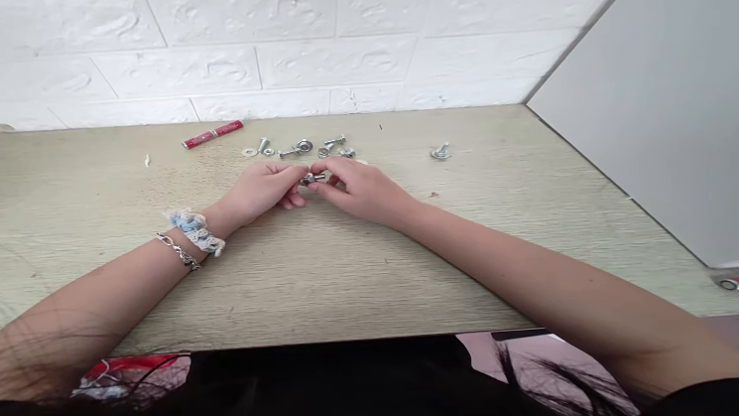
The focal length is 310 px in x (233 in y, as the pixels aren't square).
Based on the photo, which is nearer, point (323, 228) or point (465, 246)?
point (465, 246)

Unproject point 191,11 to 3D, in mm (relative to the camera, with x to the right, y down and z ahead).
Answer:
(-190, -279, 307)

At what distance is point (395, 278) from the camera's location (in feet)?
1.029

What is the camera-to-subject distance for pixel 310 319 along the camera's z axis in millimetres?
270

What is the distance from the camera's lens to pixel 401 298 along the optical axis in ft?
0.988

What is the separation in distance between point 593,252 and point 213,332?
38.3cm

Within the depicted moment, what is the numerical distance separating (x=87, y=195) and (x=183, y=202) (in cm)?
12.5

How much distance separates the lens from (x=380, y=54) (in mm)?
422

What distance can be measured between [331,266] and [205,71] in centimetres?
36.1

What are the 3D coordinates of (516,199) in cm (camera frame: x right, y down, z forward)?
(16.4, -1.3, 41.7)

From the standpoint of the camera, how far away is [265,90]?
1.394 ft

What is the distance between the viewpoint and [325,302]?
284mm

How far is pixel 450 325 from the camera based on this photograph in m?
0.291

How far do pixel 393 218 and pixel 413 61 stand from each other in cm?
29.9

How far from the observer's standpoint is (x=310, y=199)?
1.170 feet

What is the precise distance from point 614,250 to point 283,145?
40.0cm

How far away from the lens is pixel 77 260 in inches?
10.46

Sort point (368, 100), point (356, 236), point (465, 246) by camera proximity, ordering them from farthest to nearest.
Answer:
1. point (368, 100)
2. point (356, 236)
3. point (465, 246)

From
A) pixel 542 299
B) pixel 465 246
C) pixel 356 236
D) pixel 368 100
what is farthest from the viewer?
pixel 368 100

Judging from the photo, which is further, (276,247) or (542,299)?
(276,247)

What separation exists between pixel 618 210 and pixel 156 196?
53.3 cm

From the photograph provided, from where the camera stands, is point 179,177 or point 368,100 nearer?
point 179,177

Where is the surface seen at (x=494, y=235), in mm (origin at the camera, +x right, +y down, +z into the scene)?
(104, 32, 307)
